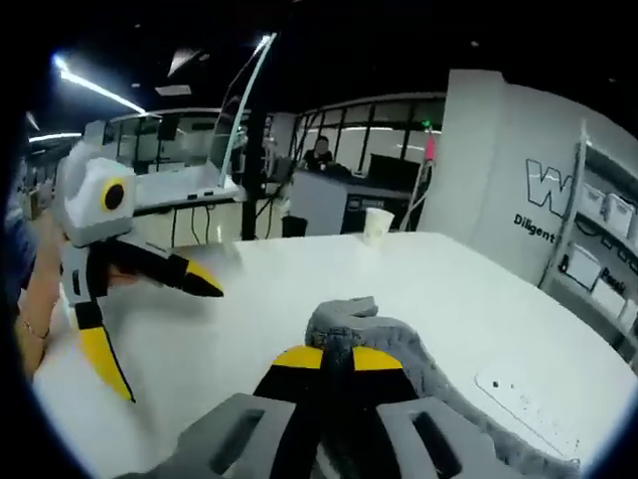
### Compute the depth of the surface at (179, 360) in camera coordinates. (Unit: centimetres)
Around 15.9 cm

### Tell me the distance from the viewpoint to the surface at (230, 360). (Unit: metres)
Around 0.180 m

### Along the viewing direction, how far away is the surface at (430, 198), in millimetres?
Around 2236 mm

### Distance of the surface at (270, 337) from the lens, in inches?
Around 8.7 in

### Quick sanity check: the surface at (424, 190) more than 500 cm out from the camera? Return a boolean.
False

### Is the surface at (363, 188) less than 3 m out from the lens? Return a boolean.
True

